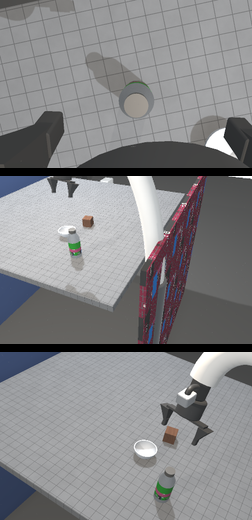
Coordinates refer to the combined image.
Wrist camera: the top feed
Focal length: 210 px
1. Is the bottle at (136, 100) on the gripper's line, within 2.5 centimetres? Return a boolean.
false
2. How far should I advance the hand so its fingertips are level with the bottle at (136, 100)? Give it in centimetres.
about 13.8 centimetres
